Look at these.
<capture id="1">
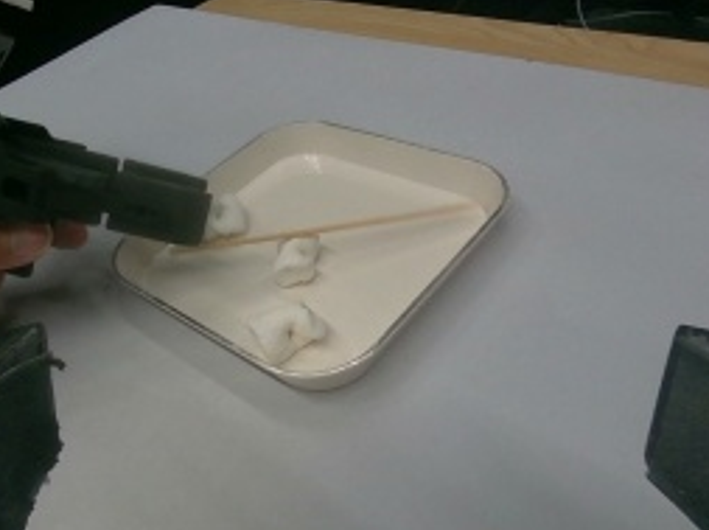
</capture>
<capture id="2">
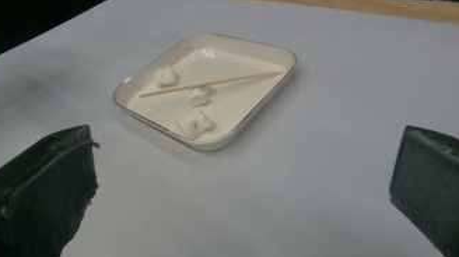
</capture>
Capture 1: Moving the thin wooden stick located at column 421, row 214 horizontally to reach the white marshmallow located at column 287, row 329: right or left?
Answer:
Left
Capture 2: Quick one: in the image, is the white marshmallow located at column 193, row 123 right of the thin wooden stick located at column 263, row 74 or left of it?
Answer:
Left
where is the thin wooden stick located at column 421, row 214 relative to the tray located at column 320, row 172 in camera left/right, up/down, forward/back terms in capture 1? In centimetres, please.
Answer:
4.7 cm right / 3.1 cm down / 4.5 cm back
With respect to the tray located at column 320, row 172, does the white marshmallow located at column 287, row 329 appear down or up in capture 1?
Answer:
Down
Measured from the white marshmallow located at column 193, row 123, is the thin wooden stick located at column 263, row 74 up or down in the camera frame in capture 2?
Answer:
Up
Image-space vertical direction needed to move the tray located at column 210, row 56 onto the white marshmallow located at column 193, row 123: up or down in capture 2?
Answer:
Down
